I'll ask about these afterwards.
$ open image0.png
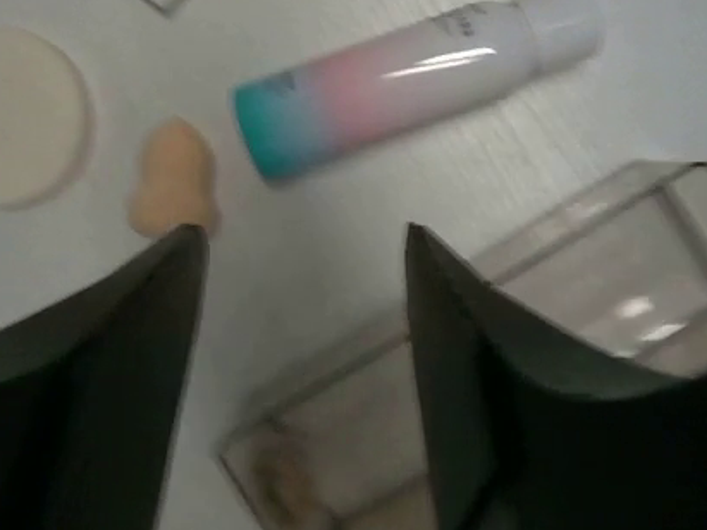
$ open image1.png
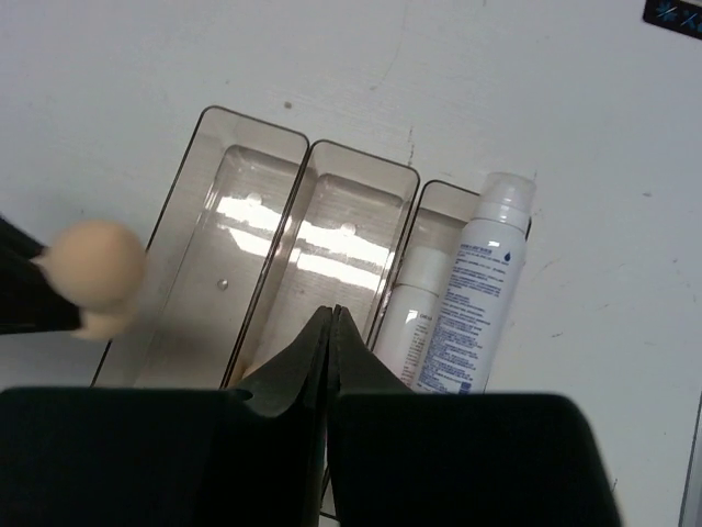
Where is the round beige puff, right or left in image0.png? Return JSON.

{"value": "left"}

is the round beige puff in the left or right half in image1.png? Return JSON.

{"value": "left"}

